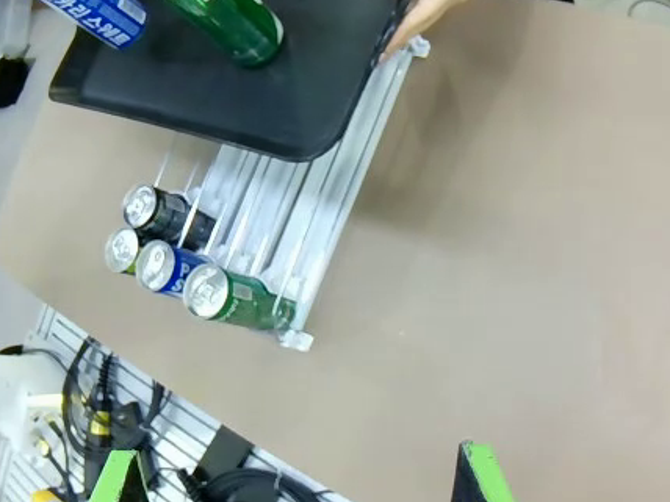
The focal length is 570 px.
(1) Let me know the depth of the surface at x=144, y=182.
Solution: It's about 78.7cm away.
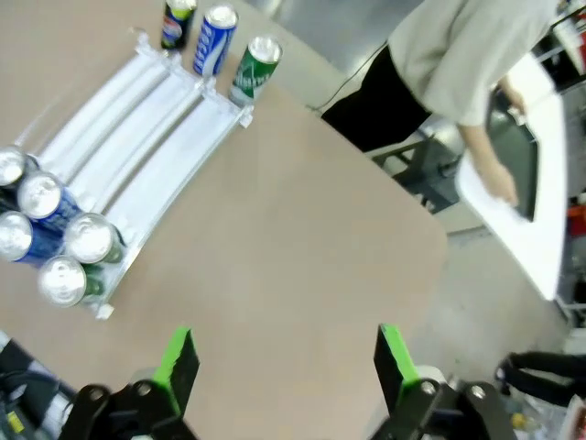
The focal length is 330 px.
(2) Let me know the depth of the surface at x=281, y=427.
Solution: It's about 46.4cm away.
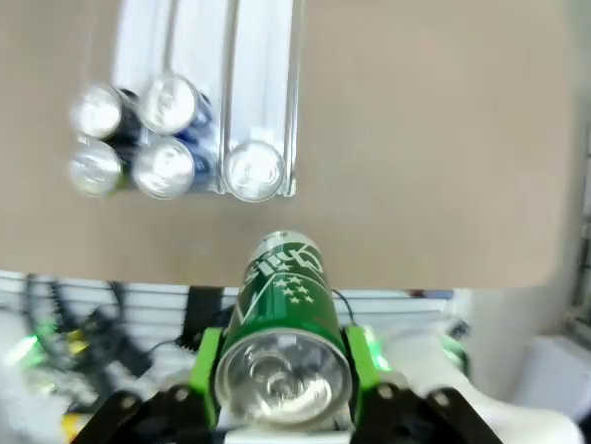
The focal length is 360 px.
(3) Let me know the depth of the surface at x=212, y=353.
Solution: It's about 12.3cm away.
